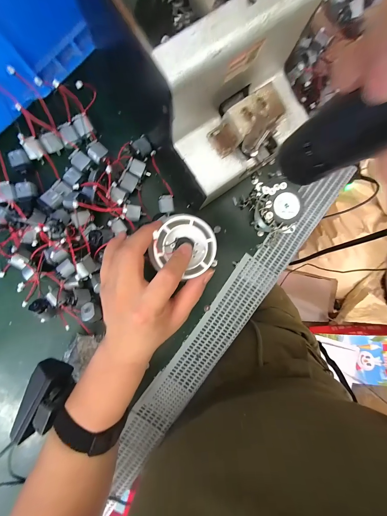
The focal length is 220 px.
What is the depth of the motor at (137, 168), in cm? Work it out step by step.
Edges: (128, 162), (145, 173)
Physical size ~ 2.4 cm
Size in pixels = sqrt((145 - 128)**2 + (173 - 162)**2) = 20 px
Distance from the camera = focal length * physical size / size in pixels = 220 * 2.4 / 20 = 26.4 cm
